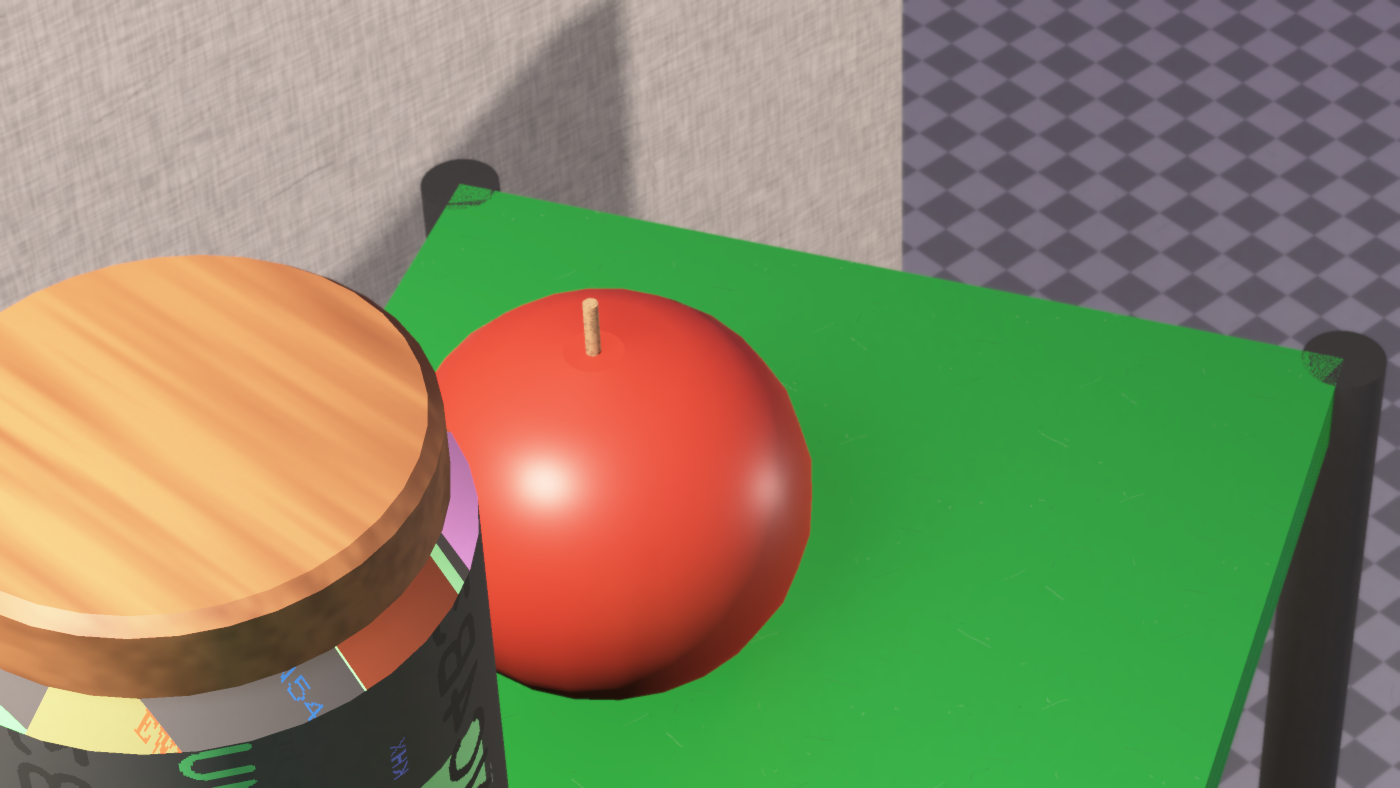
camera-to-point (1178,34) minus camera-to-point (357,566) (centimeters)? Number only. Answer: 269.7
Tell me the distance from the viewpoint to point (1322,434). Give it in centimeters. Number only. Answer: 67.3
What's the spatial distance between point (357,566) and point (548,426) (centimeters)? Number only. Answer: 11.8
